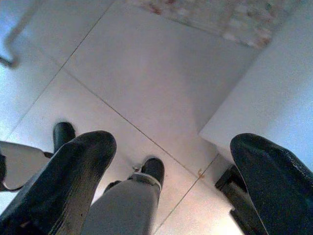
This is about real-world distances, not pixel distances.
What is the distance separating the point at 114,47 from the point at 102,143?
0.61m

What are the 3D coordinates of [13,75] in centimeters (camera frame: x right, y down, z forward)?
(-48.4, -13.3, 65.7)

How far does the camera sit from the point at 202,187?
0.61 meters

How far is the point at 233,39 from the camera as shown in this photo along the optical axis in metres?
0.61

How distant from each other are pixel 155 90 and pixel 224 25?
29.8 cm

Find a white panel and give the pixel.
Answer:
[264, 98]

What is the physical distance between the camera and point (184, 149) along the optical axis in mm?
621

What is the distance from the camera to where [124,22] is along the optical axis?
2.106 feet

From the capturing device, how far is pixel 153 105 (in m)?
0.63

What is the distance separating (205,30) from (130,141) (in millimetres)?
426

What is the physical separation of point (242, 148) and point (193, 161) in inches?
21.52

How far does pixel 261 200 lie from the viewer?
79 mm

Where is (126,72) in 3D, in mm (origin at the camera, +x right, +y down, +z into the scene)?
(-99, -139, 636)

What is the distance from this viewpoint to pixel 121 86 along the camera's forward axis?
636 millimetres

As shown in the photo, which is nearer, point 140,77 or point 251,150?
point 251,150

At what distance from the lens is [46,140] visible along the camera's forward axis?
649mm
